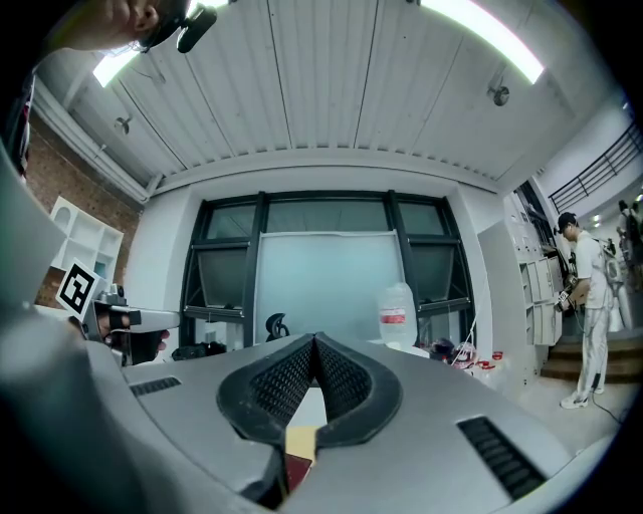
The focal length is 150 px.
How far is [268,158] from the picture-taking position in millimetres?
1502

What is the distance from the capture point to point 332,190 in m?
1.834

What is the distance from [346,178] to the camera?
64.88 inches

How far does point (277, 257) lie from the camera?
1.641m

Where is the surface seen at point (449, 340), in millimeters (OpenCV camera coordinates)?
(1691, 1066, 1479)

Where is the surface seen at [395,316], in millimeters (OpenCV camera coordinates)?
(495, 378, 901)

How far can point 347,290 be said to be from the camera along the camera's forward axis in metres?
1.537

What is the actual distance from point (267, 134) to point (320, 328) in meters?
2.101

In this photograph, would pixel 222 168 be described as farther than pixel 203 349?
Yes

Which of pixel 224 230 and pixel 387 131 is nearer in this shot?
pixel 387 131

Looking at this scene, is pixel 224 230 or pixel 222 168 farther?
pixel 224 230

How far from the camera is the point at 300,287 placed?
1.550 m

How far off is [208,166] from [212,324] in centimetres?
200.6

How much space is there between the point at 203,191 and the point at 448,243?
323.3 centimetres

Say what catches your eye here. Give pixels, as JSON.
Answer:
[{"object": "red book", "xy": [296, 470]}]

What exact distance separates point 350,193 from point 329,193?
27.0cm

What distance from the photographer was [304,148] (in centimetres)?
151.2

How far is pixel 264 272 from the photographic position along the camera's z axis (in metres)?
1.594
